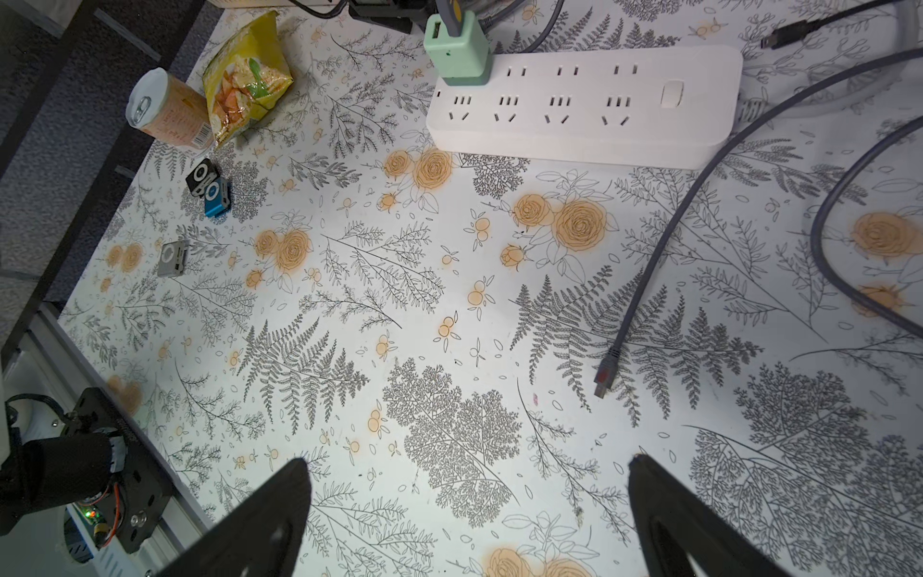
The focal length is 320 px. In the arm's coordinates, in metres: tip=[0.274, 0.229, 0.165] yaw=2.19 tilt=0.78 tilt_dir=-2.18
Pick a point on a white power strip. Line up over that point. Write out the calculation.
White power strip: pixel (639, 106)
Going straight down, the gripper lands at: (534, 422)
Offset right in the image ≈ 0.086 m
Offset up in the image ≈ 0.204 m
Image right, in the arm's axes = (cos(yaw), sin(yaw)) = (cos(2.19), sin(2.19)) = (-0.580, 0.814)
Image up, in the arm's axes = (-sin(yaw), cos(yaw)) = (-0.814, -0.580)
Move = offset right × image right + offset up × image up = 0.086 × (-0.580, 0.814) + 0.204 × (-0.814, -0.580) = (-0.216, -0.048) m
Target = tip + move = (0.274, 0.229) + (-0.216, -0.048) = (0.058, 0.181) m
Distance to move = √((-0.216)² + (-0.048)²) = 0.221 m
Lined up before the move (within 0.02 m)? 0.221 ≥ 0.02, so no
